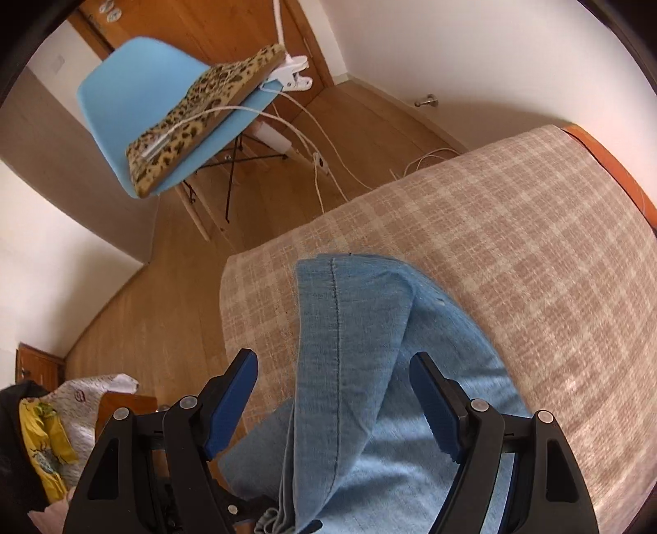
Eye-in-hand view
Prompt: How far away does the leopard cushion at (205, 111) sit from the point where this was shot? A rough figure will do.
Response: 285 mm.

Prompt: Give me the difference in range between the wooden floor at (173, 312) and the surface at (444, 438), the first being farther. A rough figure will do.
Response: 713 mm.

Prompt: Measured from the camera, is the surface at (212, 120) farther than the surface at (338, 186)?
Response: No.

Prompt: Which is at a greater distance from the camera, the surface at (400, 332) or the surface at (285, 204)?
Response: The surface at (285, 204).

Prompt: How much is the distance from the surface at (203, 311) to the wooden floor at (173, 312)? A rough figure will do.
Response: 171 mm.

